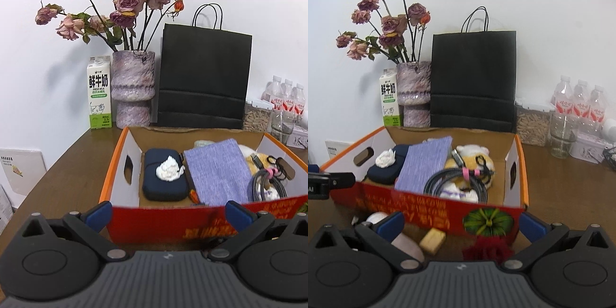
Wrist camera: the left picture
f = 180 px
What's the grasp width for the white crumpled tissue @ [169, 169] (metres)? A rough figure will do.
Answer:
0.03 m.
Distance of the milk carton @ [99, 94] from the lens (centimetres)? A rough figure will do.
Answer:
49 cm.
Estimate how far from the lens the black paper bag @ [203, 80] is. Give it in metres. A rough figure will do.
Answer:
0.46 m.
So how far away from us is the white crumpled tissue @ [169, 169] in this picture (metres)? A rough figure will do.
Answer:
0.27 m.
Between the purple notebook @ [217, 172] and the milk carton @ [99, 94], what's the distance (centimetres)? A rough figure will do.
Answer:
42 cm.
